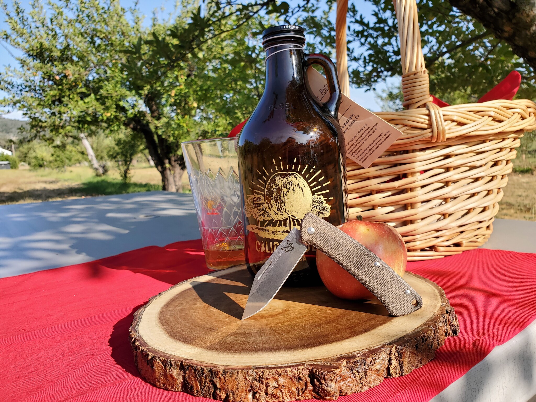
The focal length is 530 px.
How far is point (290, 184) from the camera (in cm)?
42.4
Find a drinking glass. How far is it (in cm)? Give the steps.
Pixel: (217, 199)
Edges: (207, 140), (227, 267)
Size in pixels = sqrt((227 - 207)**2 + (267 - 140)**2) = 129 px
Physical size ~ 13.6 cm
Distance = focal length * physical size / size in pixels = 530 * 13.6 / 129 = 55.9 cm
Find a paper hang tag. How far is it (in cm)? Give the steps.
Pixel: (356, 125)
Edges: (307, 70), (382, 152)
Size in pixels = sqrt((382 - 307)**2 + (152 - 70)**2) = 111 px
Physical size ~ 10.7 cm
Distance = focal length * physical size / size in pixels = 530 * 10.7 / 111 = 51.1 cm
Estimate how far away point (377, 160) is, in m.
0.526
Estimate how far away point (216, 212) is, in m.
0.559
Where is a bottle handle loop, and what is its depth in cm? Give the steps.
Pixel: (331, 81)
Edges: (317, 53), (338, 119)
Size in pixels = sqrt((338 - 317)**2 + (119 - 53)**2) = 69 px
Physical size ~ 6.2 cm
Distance = focal length * physical size / size in pixels = 530 * 6.2 / 69 = 47.6 cm
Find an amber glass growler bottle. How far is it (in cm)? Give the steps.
Pixel: (289, 154)
Edges: (287, 284), (296, 27)
Size in pixels = sqrt((296 - 287)**2 + (284 - 27)**2) = 257 px
Physical size ~ 21.3 cm
Distance = focal length * physical size / size in pixels = 530 * 21.3 / 257 = 43.9 cm
